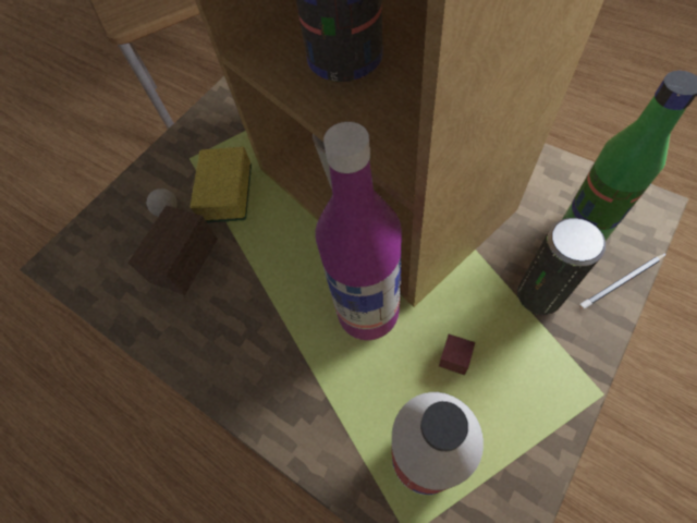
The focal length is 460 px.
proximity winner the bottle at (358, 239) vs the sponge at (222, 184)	The bottle
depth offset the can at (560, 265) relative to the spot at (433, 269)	-7.4 centimetres
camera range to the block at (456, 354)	50.5 centimetres
